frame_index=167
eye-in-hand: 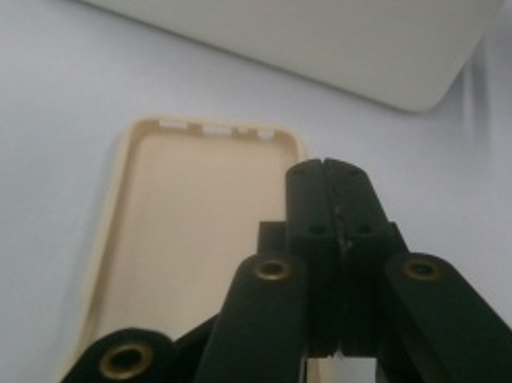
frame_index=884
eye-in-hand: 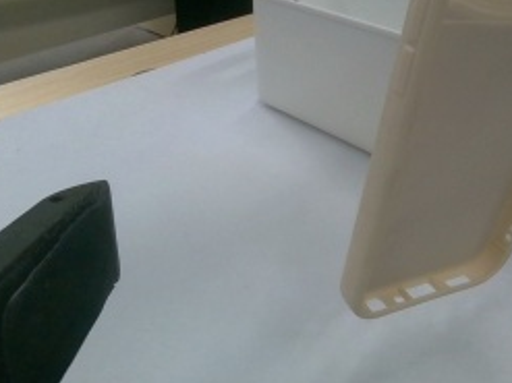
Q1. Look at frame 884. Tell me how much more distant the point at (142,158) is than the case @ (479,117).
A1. 16.4 cm

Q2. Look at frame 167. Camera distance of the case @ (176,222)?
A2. 18.3 cm

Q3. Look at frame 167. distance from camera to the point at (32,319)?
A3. 15.3 cm

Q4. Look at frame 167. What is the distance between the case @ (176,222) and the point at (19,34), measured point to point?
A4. 14.8 cm

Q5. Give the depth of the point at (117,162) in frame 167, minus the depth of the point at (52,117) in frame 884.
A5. -15.2 cm

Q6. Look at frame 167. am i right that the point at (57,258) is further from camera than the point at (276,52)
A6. No

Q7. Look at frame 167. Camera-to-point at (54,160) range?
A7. 19.4 cm

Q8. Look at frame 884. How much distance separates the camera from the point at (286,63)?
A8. 32.4 cm

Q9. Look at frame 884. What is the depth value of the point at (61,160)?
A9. 30.6 cm

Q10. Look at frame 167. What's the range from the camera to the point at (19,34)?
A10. 24.2 cm

